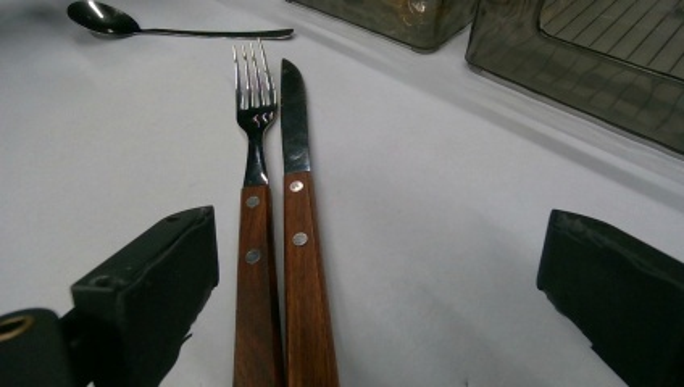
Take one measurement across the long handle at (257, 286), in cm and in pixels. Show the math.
True size ≈ 1.4 cm
Endpoints: (237, 286), (276, 286)
Size in the image = 276 − 237 = 39 px
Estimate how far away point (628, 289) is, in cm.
6.6
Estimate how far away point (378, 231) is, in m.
0.146
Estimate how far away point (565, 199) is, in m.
0.147
